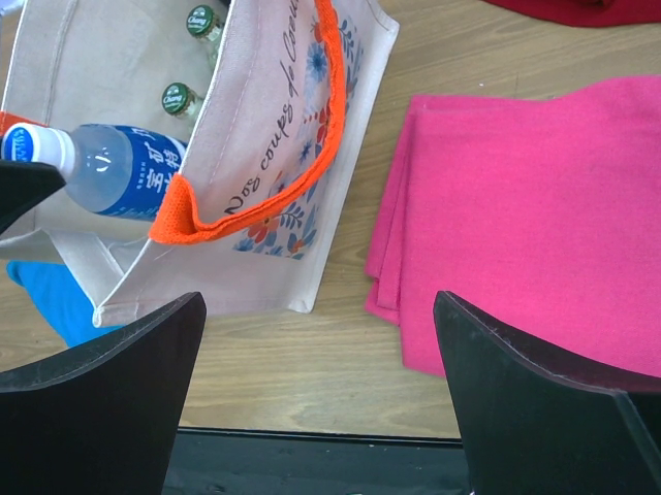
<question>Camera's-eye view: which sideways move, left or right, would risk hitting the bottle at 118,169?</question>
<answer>Left</answer>
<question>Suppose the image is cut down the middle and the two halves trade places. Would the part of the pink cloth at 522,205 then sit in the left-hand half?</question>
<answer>Yes</answer>
